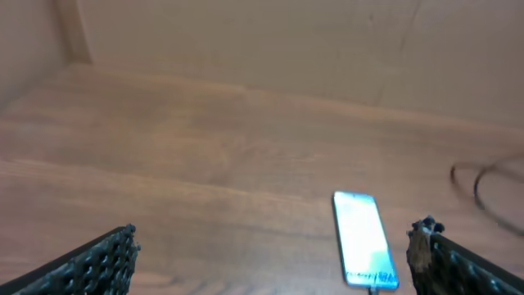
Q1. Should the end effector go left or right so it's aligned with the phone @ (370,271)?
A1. right

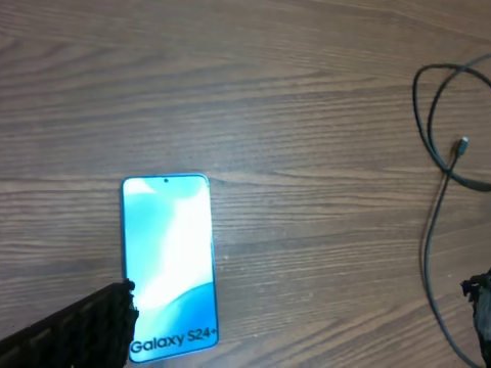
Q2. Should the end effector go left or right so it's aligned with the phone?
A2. left

